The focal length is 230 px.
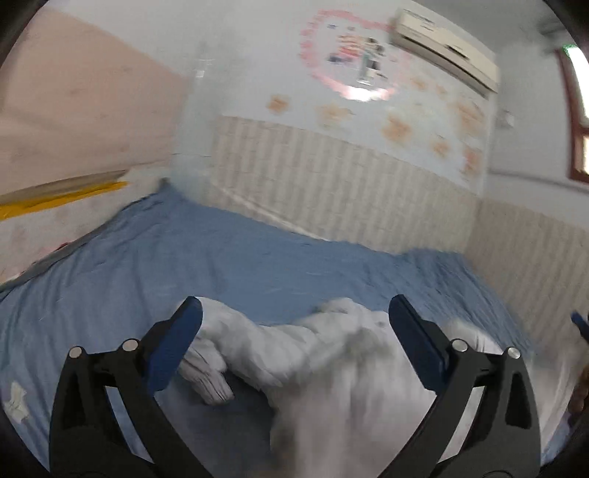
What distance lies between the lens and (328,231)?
4.537 feet

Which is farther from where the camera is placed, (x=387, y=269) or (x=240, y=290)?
(x=387, y=269)

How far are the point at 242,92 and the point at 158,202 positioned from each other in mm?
808

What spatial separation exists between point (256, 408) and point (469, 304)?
1.10 meters

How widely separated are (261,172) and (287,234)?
397 mm

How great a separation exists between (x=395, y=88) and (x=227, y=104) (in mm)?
1042

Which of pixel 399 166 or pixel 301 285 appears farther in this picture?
pixel 399 166

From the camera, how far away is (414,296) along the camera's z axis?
92.2 cm

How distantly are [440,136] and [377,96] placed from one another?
494mm

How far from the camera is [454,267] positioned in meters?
1.17

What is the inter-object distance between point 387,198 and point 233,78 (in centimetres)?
121.0

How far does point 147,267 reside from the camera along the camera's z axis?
2.100ft

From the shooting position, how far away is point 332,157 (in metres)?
1.25

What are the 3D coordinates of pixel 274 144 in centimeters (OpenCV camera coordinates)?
(-12.3, -53.6, 123.5)

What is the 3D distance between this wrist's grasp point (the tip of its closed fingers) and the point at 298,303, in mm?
617

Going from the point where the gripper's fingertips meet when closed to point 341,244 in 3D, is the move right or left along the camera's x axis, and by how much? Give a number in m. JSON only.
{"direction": "right", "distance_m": 0.262}

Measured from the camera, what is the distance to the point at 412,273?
3.745ft

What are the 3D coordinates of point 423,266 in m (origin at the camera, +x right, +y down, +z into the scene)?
(0.761, 0.173, 1.204)

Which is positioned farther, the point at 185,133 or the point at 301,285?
the point at 185,133

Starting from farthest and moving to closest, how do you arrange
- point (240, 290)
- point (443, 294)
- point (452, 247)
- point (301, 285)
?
point (452, 247), point (443, 294), point (301, 285), point (240, 290)

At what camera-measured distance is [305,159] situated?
125.6 cm

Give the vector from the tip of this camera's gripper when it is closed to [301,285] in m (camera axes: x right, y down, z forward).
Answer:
(0.019, 0.145, 0.696)

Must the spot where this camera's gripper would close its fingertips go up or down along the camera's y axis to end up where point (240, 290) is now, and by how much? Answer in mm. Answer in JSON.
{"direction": "down", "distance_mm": 135}

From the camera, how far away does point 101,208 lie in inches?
26.98

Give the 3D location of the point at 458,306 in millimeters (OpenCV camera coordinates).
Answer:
(805, 342, 879)

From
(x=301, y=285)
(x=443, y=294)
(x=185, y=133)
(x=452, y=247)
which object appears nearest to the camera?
(x=301, y=285)

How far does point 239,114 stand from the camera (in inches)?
46.45
